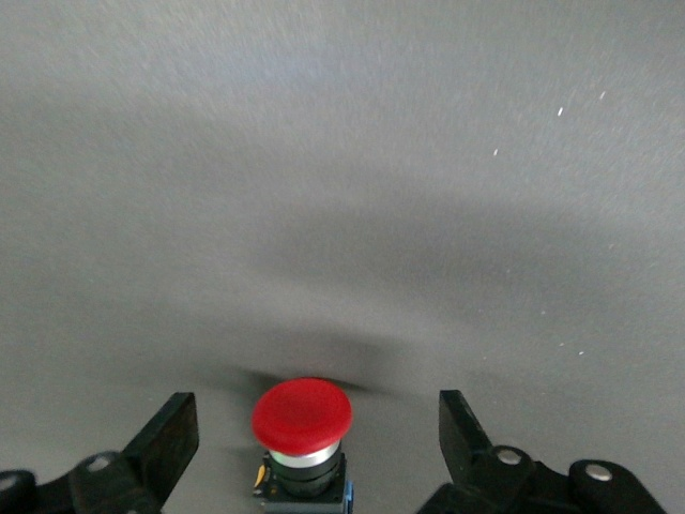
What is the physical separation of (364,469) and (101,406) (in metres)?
0.125

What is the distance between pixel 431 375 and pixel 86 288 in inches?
5.90

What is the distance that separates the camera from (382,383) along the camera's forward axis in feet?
0.591

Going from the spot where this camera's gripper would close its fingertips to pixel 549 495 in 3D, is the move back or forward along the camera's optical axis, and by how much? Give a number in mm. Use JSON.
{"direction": "back", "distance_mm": 65}

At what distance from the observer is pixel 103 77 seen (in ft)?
0.481

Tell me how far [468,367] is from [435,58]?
0.122 m

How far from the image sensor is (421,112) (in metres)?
0.146

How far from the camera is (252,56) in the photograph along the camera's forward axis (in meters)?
0.143

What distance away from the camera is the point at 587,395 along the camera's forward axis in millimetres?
178

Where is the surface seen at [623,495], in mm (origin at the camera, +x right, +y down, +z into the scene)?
(60, 51, 89)

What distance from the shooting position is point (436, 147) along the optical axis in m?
0.150

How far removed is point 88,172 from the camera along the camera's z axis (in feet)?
0.515

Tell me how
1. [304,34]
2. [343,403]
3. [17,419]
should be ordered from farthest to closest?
[17,419]
[343,403]
[304,34]

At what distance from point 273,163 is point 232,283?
51mm

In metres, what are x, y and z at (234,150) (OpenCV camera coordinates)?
(-0.041, -0.041, 0.153)

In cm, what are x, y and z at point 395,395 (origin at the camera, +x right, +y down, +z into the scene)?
(2.2, 5.9, 18.2)

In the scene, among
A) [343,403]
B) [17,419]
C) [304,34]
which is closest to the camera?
[304,34]

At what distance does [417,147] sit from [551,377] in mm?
113

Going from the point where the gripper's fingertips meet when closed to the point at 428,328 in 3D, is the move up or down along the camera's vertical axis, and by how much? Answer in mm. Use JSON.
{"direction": "up", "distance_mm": 35}

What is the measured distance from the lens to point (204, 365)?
18.1cm

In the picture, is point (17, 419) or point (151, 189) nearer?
point (151, 189)

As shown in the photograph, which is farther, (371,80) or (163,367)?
(163,367)

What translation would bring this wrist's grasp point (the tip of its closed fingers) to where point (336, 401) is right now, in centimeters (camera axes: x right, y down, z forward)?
(0.7, -0.7, 0.1)

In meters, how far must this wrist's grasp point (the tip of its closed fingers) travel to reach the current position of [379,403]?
0.032

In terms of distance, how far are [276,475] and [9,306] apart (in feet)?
0.439

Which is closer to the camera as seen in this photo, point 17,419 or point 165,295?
point 165,295

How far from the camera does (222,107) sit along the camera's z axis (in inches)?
5.84
